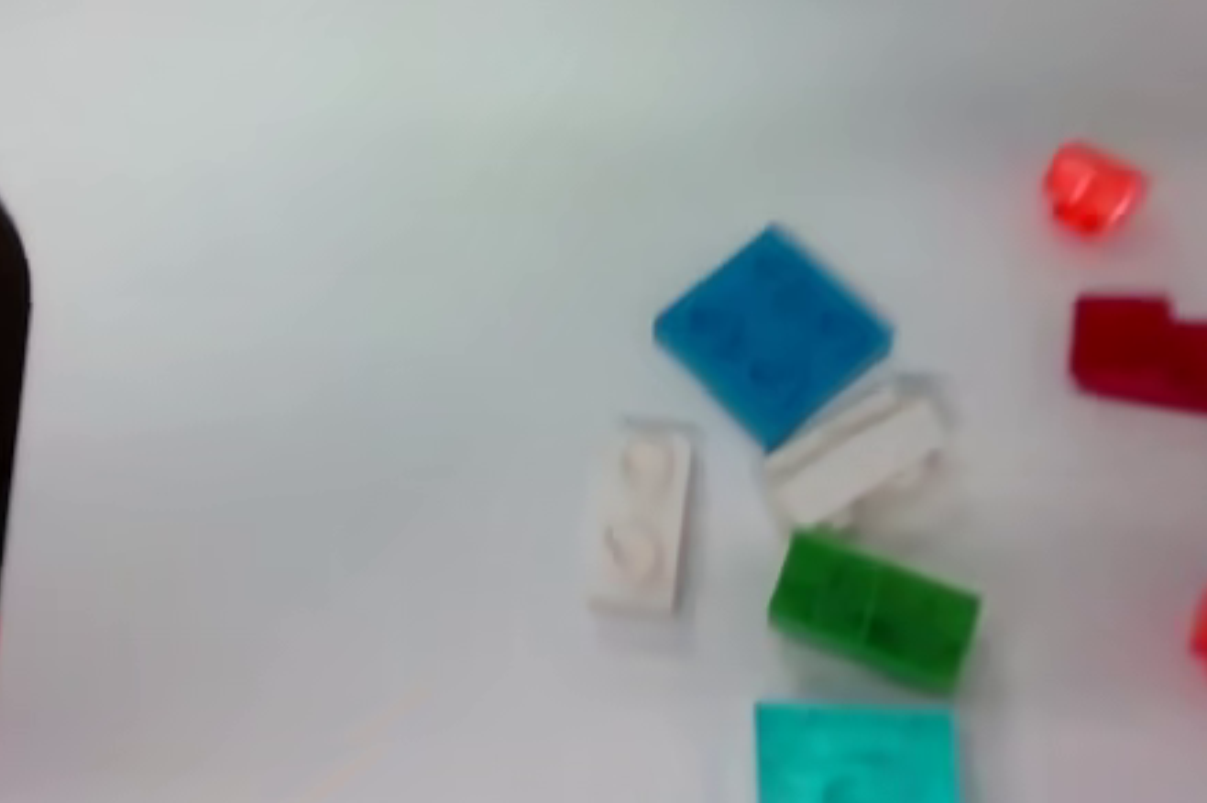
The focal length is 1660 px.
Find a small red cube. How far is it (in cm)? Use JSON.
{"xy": [1092, 185], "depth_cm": 31.1}
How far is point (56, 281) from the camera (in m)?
0.35
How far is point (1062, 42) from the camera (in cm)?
34.0
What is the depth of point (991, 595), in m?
0.29
